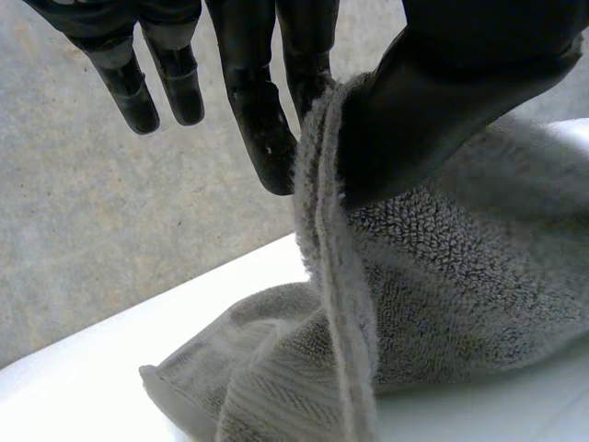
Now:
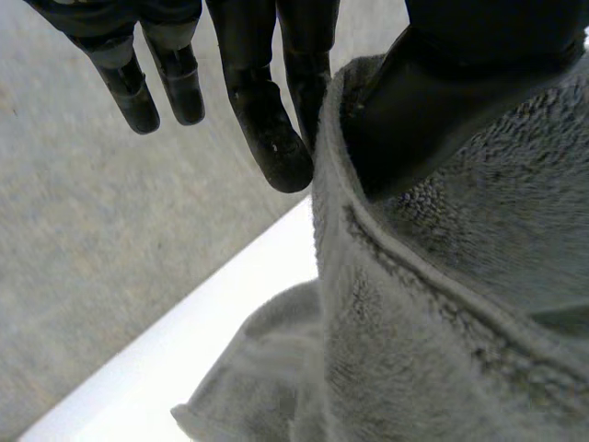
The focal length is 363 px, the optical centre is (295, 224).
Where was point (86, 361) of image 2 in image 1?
[83, 314]
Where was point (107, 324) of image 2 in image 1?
[111, 284]
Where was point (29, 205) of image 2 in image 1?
[74, 155]
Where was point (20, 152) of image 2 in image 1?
[80, 105]
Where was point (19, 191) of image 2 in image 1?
[69, 140]
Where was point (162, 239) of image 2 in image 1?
[183, 218]
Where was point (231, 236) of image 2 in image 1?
[249, 232]
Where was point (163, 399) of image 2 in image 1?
[139, 365]
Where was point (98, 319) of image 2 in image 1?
[105, 277]
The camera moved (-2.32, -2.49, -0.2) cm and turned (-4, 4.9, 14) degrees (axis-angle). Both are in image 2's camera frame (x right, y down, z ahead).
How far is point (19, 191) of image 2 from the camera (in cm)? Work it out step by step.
In image 1: (69, 140)
Lens distortion: small
With the camera's turn undone = (69, 140) rotated by (4, -4.9, -14) degrees = (2, 173)
Shift in y = 173 − 191 = -18 px
Pixels from centre = 173 − 224 = -51 px
Depth = (focal length × move down − pixels from centre × move ahead) / shift = (363 × (-2.49) − (-51) × (-0.2)) / (-18) = (-903.87 − 10.2) / (-18) = -914.07 / (-18) = 50.8 cm
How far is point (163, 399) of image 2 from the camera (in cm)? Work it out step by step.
In image 1: (139, 365)
Lens distortion: small
With the camera's turn undone = (139, 365) rotated by (4, -4.9, -14) degrees = (143, 379)
Shift in x = 143 − 163 = -20 px
Pixels from centre = 143 − 295 = -152 px
Depth = (focal length × move right − pixels from centre × move ahead) / shift = (363 × (-2.32) − (-152) × (-0.2)) / (-20) = (-842.16 − 30.4) / (-20) = -872.56 / (-20) = 43.6 cm
